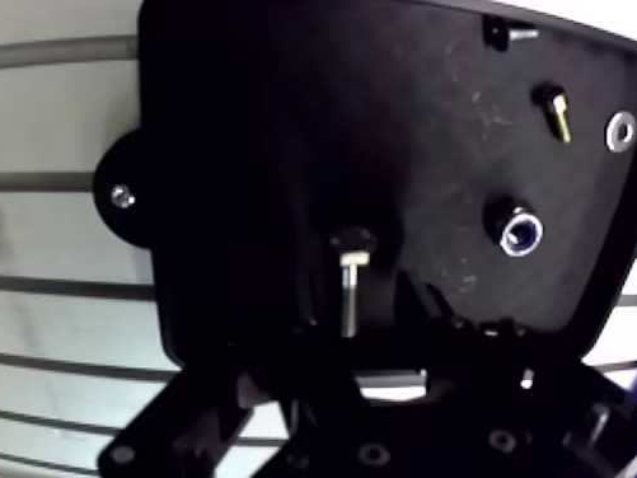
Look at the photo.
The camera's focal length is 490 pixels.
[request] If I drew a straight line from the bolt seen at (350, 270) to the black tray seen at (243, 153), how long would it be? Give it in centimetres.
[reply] 5.6 cm
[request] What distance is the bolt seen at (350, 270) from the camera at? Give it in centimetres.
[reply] 17.7 cm
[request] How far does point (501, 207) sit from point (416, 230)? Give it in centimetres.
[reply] 3.5 cm
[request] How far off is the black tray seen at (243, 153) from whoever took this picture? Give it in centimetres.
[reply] 16.1 cm
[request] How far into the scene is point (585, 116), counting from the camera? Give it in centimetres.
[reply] 16.4 cm
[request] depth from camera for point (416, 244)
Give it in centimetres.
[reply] 18.6 cm
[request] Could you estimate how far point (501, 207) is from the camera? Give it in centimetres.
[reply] 17.8 cm
